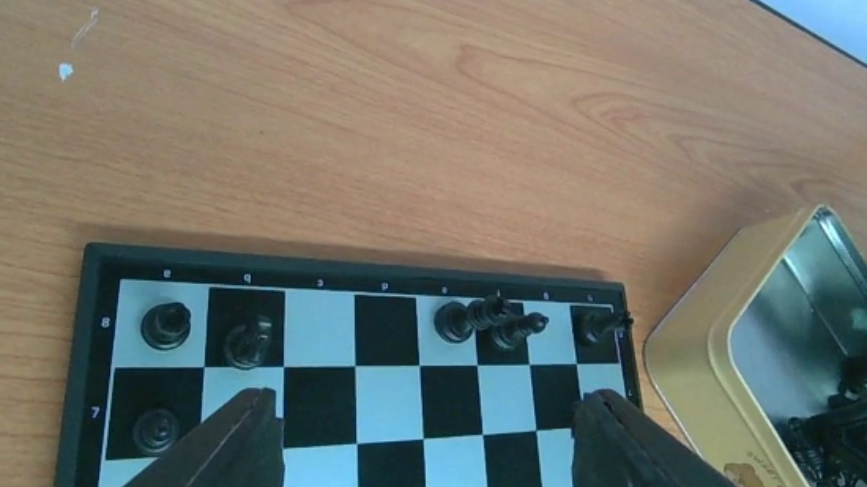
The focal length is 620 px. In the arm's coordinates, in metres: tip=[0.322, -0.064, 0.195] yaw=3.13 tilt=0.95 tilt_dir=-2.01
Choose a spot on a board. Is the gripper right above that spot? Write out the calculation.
Board: at (388, 336)
Going straight down, the gripper lands at: (201, 449)
Gap right in the image ~ 0.071 m
Gap up in the image ~ 0.049 m
Image right, in the arm's axes = (cos(yaw), sin(yaw)) = (cos(3.13), sin(3.13)) = (-1.000, 0.012)
Image up, in the arm's axes = (-sin(yaw), cos(yaw)) = (-0.012, -1.000)
Move = gap right * image right + gap up * image up = 0.071 * (-1.000, 0.012) + 0.049 * (-0.012, -1.000) = (-0.072, -0.048) m
Goal = tip + move = (0.322, -0.064) + (-0.072, -0.048) = (0.250, -0.112) m
Distance to move = sqrt((-0.072)**2 + (-0.048)**2) = 0.087 m
Lined up (within 0.02 m)? 0.087 >= 0.02, so no
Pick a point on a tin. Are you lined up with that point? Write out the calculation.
Tin: at (695, 399)
Going straight down, the gripper lands at: (201, 449)
Gap right in the image ~ 0.264 m
Gap up in the image ~ 0.029 m
Image right, in the arm's axes = (cos(yaw), sin(yaw)) = (cos(3.13), sin(3.13)) = (-1.000, 0.012)
Image up, in the arm's axes = (-sin(yaw), cos(yaw)) = (-0.012, -1.000)
Move = gap right * image right + gap up * image up = 0.264 * (-1.000, 0.012) + 0.029 * (-0.012, -1.000) = (-0.264, -0.026) m
Goal = tip + move = (0.322, -0.064) + (-0.264, -0.026) = (0.058, -0.090) m
Distance to move = sqrt((-0.264)**2 + (-0.026)**2) = 0.265 m
Lined up (within 0.02 m)? 0.265 >= 0.02, so no
